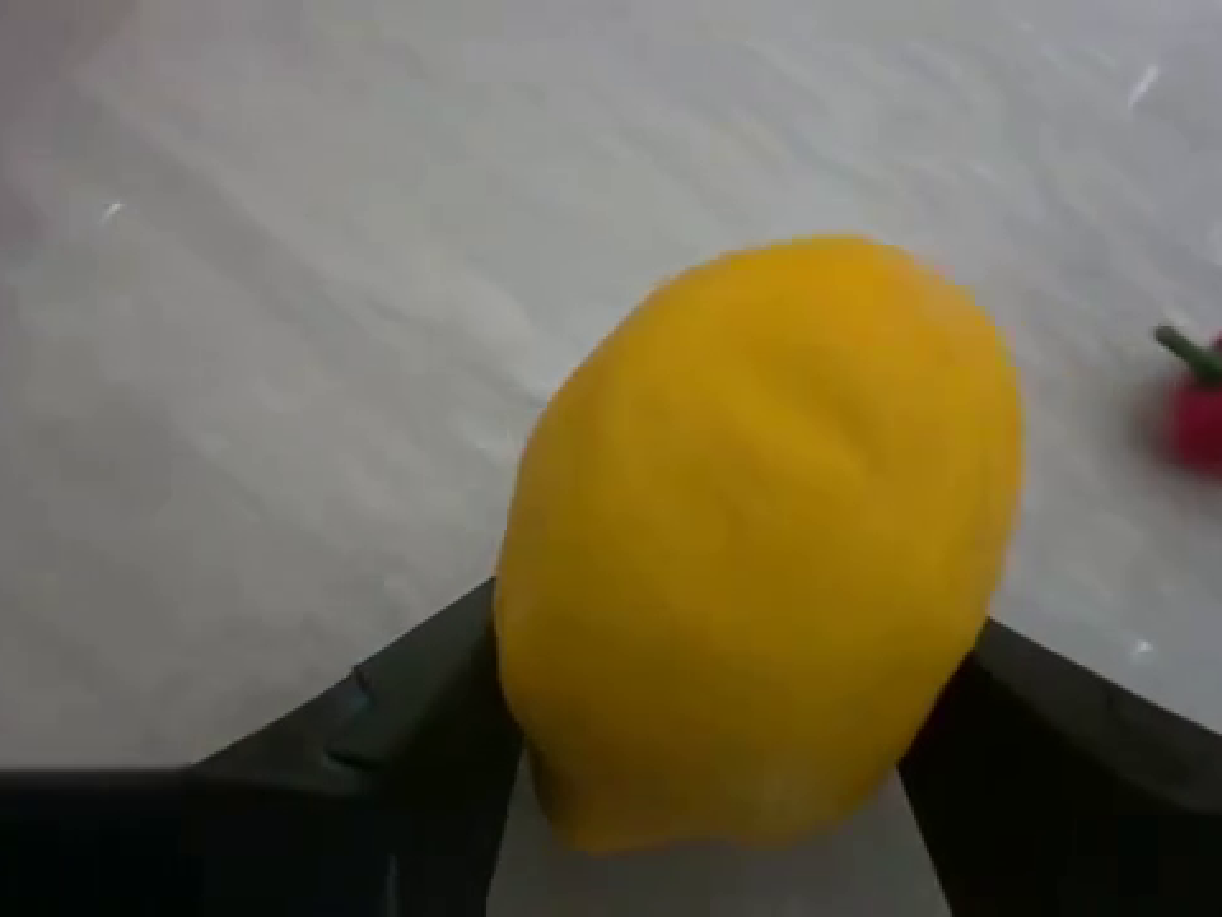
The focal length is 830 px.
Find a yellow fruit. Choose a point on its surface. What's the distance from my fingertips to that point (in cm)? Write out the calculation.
Where the fingertips would meet: pixel (708, 603), depth ≈ 10.9 cm
Yellow fruit: pixel (762, 520), depth ≈ 6.5 cm
Forward = object depth - fingertip depth = 6.5 - 10.9 = -4.4 cm
Right of the fingertips ≈ 0.0 cm
Down from the fingertips ≈ -1.4 cm
Distance = √(forward² + right² + down²) = √((-4.4)² + 0.0² + (-1.4)²) = 4.6 cm
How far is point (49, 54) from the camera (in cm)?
12.7
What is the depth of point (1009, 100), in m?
0.131
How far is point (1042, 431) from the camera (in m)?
0.119
